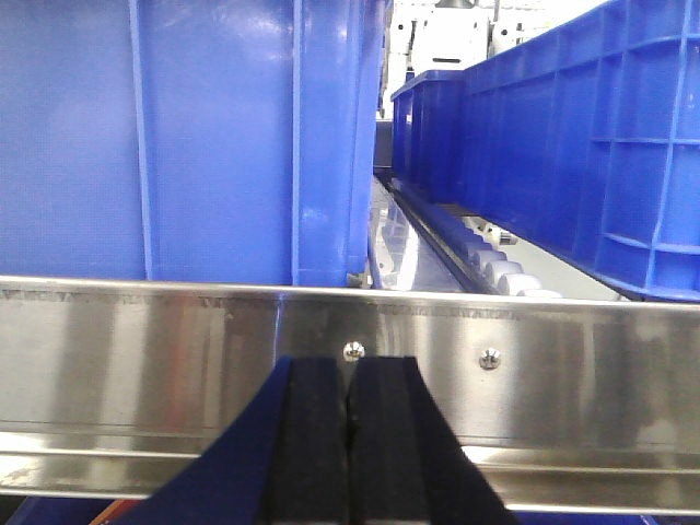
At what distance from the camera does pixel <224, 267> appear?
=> 10.2 inches.
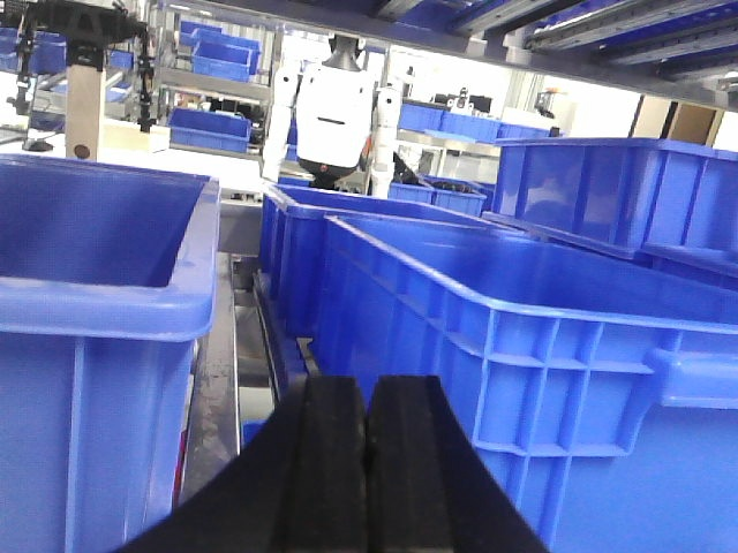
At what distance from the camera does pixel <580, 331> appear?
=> 11.7 inches.
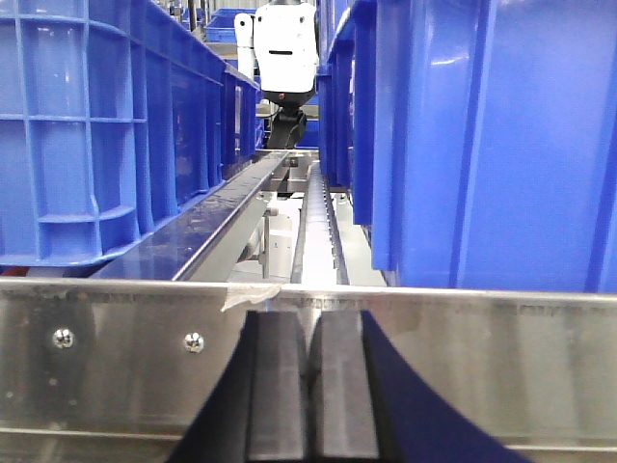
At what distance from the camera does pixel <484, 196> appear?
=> 8.5 inches.
